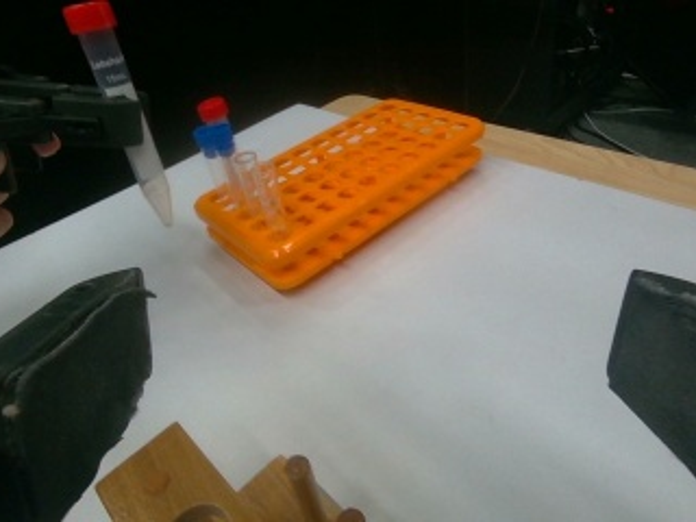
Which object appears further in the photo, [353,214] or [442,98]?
[442,98]

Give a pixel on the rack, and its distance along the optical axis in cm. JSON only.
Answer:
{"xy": [359, 185], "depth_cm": 37.0}

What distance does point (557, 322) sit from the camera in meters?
0.30

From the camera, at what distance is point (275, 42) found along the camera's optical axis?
1.25m

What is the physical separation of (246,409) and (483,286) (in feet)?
0.59

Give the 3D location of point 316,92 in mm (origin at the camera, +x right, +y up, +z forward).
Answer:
(-98, 518, 1449)

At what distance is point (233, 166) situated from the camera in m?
0.33

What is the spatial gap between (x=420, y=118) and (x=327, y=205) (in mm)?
152

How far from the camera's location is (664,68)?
1582mm

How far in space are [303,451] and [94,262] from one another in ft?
0.96

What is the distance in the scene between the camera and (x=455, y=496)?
0.746 feet

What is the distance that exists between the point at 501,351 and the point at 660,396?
0.22 m

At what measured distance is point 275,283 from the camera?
0.34 m

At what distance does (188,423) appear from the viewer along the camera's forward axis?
28.1 cm

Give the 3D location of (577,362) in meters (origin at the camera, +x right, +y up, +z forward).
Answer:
(0.131, -0.058, 0.275)

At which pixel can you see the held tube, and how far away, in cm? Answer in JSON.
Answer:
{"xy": [109, 66], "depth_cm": 22.3}

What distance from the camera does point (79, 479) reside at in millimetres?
66

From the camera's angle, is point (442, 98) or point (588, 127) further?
point (588, 127)

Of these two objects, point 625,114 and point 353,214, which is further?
point 625,114
